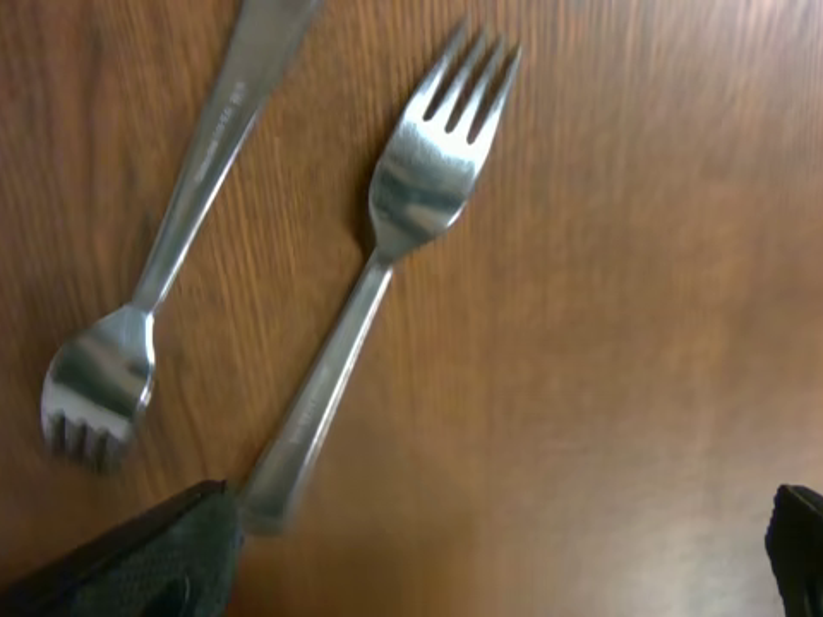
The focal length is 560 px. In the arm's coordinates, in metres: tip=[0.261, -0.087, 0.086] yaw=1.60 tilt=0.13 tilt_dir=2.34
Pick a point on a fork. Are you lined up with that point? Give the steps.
Fork: pixel (439, 144)
Spot straight below the gripper: (470, 314)
Gap right in the image ≈ -0.008 m
Gap up in the image ≈ 0.054 m
Image right, in the arm's axes = (cos(yaw), sin(yaw)) = (cos(1.60), sin(1.60)) = (-0.029, 1.000)
Image up, in the arm's axes = (-sin(yaw), cos(yaw)) = (-1.000, -0.029)
Move = gap right × image right + gap up × image up = -0.008 × (-0.029, 1.000) + 0.054 × (-1.000, -0.029) = (-0.054, -0.010) m
New position = tip + move = (0.261, -0.087) + (-0.054, -0.010) = (0.207, -0.097) m
Length of the move = √((-0.054)² + (-0.010)²) = 0.055 m
Lined up (within 0.02 m)? 0.055 ≥ 0.02, so no
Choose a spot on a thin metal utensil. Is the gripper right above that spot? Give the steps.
Thin metal utensil: pixel (96, 393)
Spot straight below the gripper: (470, 314)
Gap right in the image ≈ -0.122 m
Gap up in the image ≈ -0.021 m
Image right, in the arm's axes = (cos(yaw), sin(yaw)) = (cos(1.60), sin(1.60)) = (-0.029, 1.000)
Image up, in the arm's axes = (-sin(yaw), cos(yaw)) = (-1.000, -0.029)
Move = gap right × image right + gap up × image up = -0.122 × (-0.029, 1.000) + (-0.021) × (-1.000, -0.029) = (0.025, -0.121) m
New position = tip + move = (0.261, -0.087) + (0.025, -0.121) = (0.286, -0.208) m
Length of the move = √(0.025² + (-0.121)²) = 0.124 m
Lined up (within 0.02 m)? 0.124 ≥ 0.02, so no
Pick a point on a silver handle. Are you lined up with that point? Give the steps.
Silver handle: pixel (283, 470)
Spot straight below the gripper: (470, 314)
Gap right in the image ≈ -0.068 m
Gap up in the image ≈ -0.057 m
Image right, in the arm's axes = (cos(yaw), sin(yaw)) = (cos(1.60), sin(1.60)) = (-0.029, 1.000)
Image up, in the arm's axes = (-sin(yaw), cos(yaw)) = (-1.000, -0.029)
Move = gap right × image right + gap up × image up = -0.068 × (-0.029, 1.000) + (-0.057) × (-1.000, -0.029) = (0.059, -0.066) m
New position = tip + move = (0.261, -0.087) + (0.059, -0.066) = (0.320, -0.153) m
Length of the move = √(0.059² + (-0.066)²) = 0.089 m
Lined up (within 0.02 m)? 0.089 ≥ 0.02, so no
